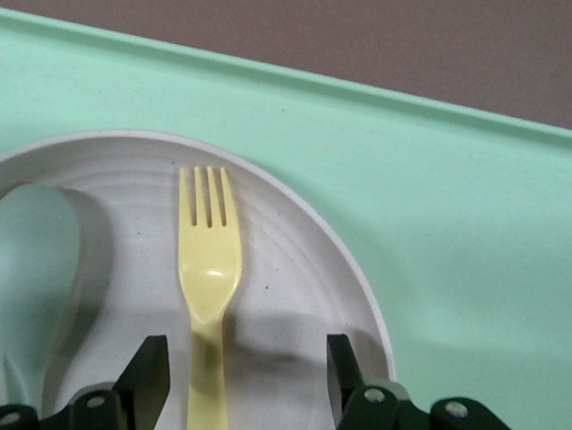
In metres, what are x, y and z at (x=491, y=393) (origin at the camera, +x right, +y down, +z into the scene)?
(0.088, 0.076, 0.190)

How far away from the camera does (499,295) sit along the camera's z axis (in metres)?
0.188

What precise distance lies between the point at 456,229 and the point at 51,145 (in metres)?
0.161

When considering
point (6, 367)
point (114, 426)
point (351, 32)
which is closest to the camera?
point (114, 426)

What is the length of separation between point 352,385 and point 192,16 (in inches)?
6.05

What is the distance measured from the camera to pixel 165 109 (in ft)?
0.583

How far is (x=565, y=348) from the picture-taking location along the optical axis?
0.190 metres

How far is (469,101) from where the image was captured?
0.606 feet

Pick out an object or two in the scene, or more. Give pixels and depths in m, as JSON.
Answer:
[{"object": "spoon", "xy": [26, 274], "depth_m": 0.149}]

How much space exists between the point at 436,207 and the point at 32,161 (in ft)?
0.519

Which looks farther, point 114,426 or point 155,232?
point 155,232

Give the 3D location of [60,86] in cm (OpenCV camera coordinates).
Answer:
(-9.4, -5.3, 17.5)

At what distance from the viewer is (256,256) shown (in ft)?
0.573

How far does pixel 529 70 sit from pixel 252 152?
12.4 cm

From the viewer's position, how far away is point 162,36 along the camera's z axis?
17.8 cm

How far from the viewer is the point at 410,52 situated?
18.3 cm

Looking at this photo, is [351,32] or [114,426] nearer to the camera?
[114,426]

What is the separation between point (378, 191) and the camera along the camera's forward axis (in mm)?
183
